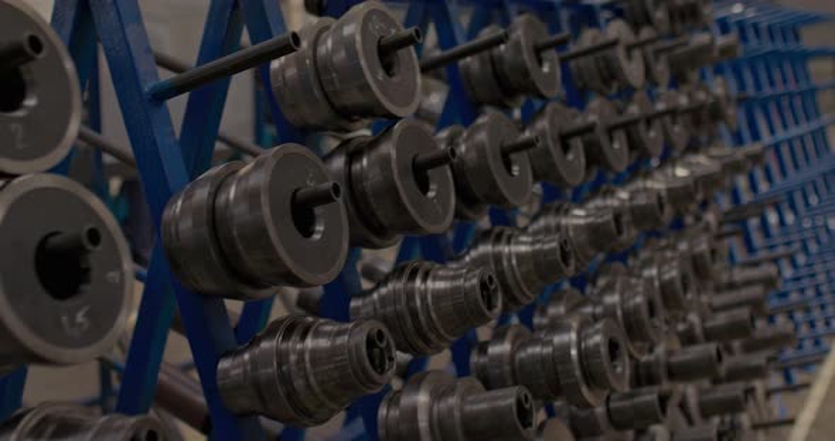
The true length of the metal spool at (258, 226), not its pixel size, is 166 mm.
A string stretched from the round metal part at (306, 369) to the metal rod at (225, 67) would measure 289 mm.
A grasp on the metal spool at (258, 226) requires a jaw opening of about 118 mm.
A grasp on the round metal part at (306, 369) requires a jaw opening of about 105 mm.
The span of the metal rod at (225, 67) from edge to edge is 18 mm.
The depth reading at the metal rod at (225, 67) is 1181 mm.
